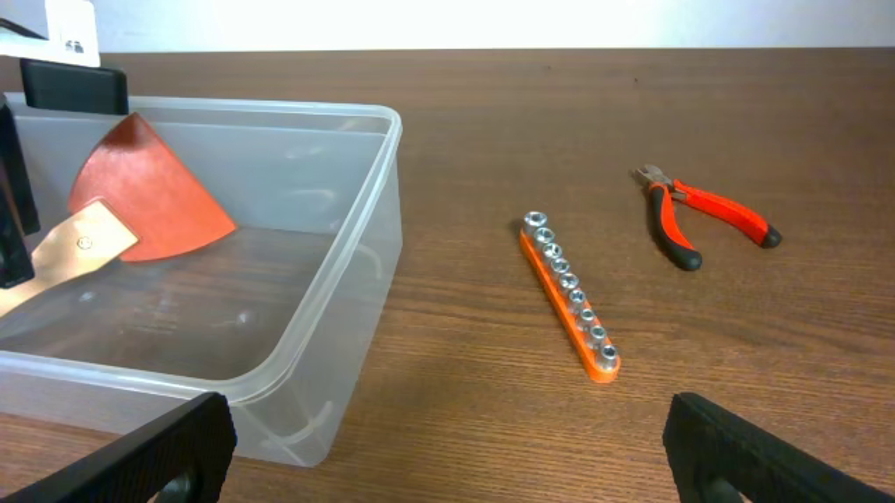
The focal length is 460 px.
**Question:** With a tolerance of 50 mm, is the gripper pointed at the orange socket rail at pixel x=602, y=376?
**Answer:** no

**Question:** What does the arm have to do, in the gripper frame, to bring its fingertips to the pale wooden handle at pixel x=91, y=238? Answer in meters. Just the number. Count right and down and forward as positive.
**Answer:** [-0.226, 0.041, 0.191]

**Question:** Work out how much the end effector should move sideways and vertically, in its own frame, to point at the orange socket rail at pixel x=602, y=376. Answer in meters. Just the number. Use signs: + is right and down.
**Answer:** [0.083, 0.089]

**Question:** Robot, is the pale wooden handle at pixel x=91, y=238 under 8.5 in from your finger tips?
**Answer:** no

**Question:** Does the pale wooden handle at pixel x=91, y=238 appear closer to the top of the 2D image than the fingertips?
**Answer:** yes

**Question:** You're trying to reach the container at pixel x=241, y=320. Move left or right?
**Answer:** left

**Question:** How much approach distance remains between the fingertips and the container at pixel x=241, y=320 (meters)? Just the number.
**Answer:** 0.172

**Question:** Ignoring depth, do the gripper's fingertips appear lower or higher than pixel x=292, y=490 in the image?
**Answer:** higher

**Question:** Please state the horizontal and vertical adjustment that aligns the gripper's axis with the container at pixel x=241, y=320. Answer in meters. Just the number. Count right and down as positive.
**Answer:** [-0.130, 0.090]

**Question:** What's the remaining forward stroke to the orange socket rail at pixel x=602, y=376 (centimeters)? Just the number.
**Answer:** 11.9

